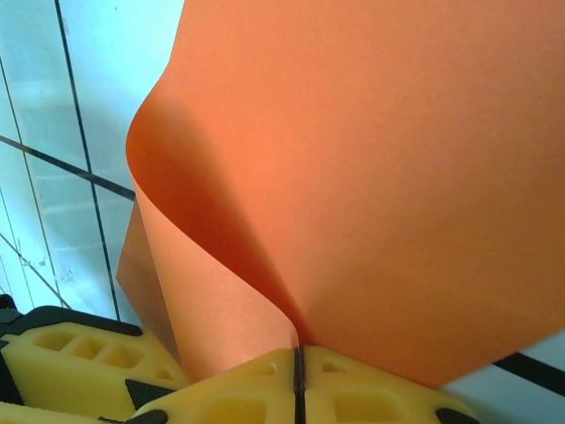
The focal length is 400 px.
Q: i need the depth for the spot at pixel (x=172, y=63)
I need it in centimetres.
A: approx. 10.0 cm
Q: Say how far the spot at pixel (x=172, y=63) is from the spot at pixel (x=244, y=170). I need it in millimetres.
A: approx. 35 mm
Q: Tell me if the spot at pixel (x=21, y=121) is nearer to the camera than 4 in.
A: no
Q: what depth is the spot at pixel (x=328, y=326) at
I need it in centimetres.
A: approx. 8.4 cm
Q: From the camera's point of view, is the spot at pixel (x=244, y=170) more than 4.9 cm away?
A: yes
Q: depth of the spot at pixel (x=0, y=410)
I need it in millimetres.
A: approx. 96 mm
